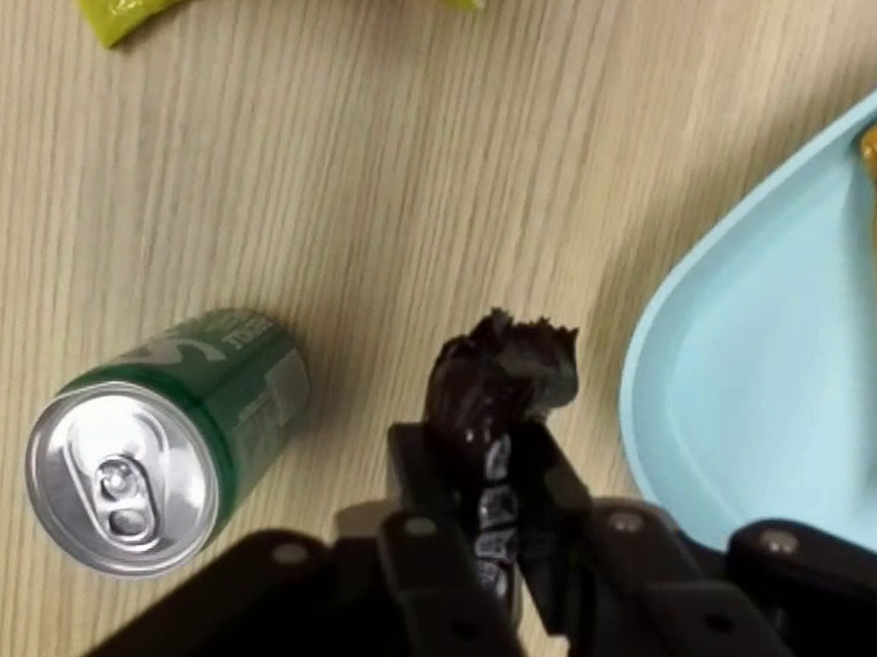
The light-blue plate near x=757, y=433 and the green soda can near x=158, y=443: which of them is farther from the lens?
the light-blue plate
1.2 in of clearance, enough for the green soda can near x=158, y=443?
no
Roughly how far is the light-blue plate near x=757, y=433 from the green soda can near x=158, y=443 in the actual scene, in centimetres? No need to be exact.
19 cm
